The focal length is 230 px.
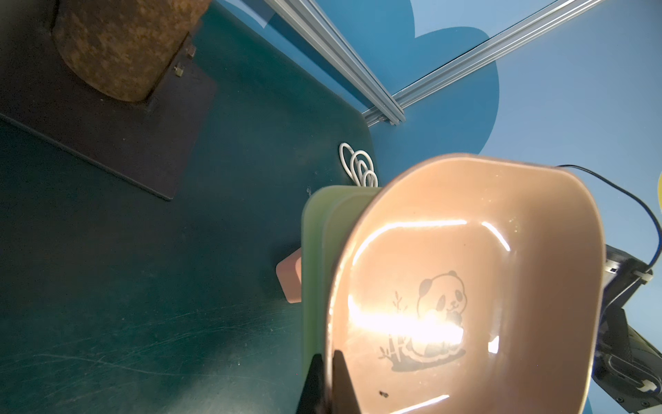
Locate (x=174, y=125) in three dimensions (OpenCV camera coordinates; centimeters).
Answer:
(-13.2, -8.0, 20.0)

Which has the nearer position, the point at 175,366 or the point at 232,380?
the point at 175,366

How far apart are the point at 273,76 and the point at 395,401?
378 millimetres

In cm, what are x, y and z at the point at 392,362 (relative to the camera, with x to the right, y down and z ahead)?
(3.9, 7.8, 13.9)

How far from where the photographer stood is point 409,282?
13.7 centimetres

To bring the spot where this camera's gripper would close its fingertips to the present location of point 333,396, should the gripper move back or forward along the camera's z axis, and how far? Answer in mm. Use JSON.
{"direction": "back", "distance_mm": 24}

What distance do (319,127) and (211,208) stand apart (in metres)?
0.27

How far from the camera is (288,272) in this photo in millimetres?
257

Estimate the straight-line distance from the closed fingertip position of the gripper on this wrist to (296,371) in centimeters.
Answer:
19.9

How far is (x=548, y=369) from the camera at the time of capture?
14.1cm

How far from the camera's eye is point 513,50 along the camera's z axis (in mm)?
498

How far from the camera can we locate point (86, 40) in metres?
0.13

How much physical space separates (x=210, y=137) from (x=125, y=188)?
0.09 metres

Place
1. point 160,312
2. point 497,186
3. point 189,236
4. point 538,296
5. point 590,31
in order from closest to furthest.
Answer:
point 497,186 → point 538,296 → point 160,312 → point 189,236 → point 590,31

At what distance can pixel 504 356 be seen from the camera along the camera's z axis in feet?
0.52

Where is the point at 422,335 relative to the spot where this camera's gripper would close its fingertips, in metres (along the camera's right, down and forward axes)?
(0.060, 0.015, 0.049)

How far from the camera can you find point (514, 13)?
1.484 ft

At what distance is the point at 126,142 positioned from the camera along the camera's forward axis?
169 millimetres

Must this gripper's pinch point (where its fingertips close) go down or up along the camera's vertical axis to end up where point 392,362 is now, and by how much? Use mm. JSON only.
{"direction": "down", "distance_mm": 28}

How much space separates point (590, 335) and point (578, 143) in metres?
0.54

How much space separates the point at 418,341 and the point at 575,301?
0.09 meters

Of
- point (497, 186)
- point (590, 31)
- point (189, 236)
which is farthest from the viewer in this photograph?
point (590, 31)

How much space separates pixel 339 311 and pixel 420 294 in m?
0.05

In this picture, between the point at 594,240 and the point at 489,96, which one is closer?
the point at 594,240

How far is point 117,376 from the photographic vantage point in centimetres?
14.2

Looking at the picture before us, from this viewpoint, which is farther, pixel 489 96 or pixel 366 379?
pixel 489 96

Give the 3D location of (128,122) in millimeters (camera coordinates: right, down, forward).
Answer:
(-147, -70, 172)
